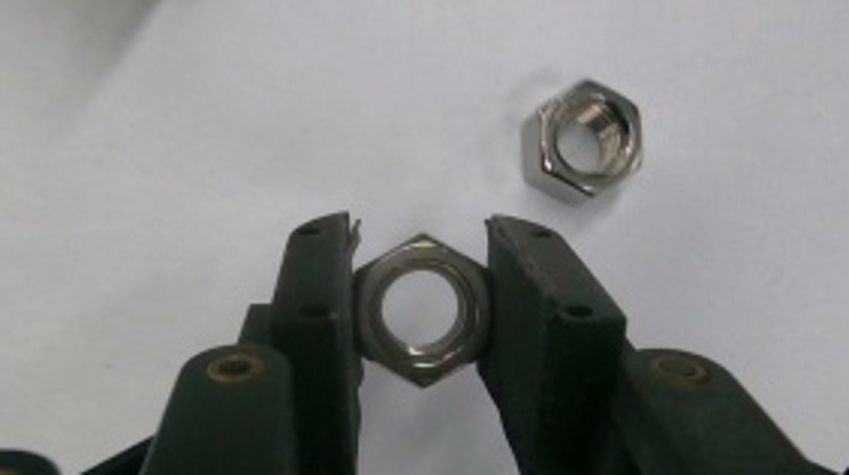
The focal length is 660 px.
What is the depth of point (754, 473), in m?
0.064
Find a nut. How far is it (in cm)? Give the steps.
Pixel: (588, 106)
Edge pixels: (525, 176), (636, 109)
Size in the image = √((636 − 525)² + (176 − 109)²) = 130 px
True size ≈ 2.4 cm
Depth = focal length × true size / size in the image = 660 × 2.4 / 130 = 12.2 cm
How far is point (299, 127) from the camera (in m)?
0.135
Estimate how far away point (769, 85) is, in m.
0.141
